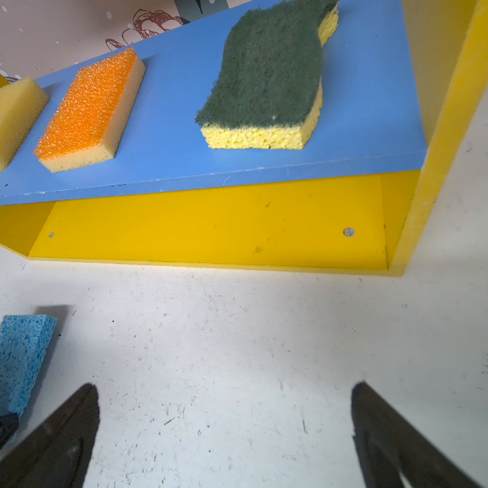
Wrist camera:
1. Lateral offset, tool tip to the dark-green-on-yellow sponge at (260, 110)? In mm, please. Number only. Positive means right.
19
2. Lateral offset, tool tip to the orange-topped at (81, 139)? In mm, please. Number only. Count right as positive.
-114
3. What's the approach distance from the fingertips to the dark-green-on-yellow sponge at (260, 110)? In mm, please. Number only.
105
4. From the camera, how far is the orange-topped at (81, 139)? In mm, please. Number only.
215
